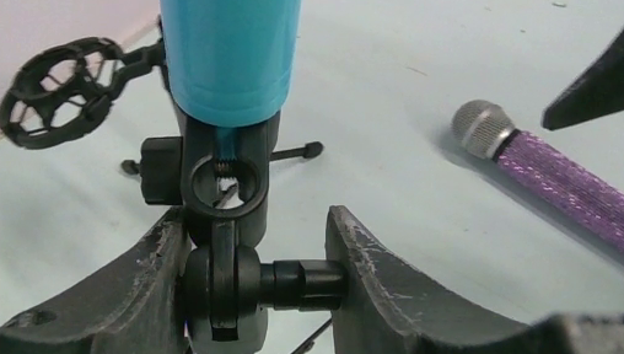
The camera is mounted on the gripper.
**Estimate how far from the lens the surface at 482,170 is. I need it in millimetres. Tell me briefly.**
Maybe 504 mm.

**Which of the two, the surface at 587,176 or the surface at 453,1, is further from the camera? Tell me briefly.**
It's the surface at 453,1.

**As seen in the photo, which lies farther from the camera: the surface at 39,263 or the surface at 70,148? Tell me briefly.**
The more distant is the surface at 70,148.

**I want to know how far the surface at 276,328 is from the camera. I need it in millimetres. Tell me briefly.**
Maybe 423 mm.

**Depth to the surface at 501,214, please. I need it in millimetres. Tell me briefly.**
I'd estimate 475 mm.

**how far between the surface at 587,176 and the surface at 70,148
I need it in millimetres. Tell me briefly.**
The distance is about 495 mm.

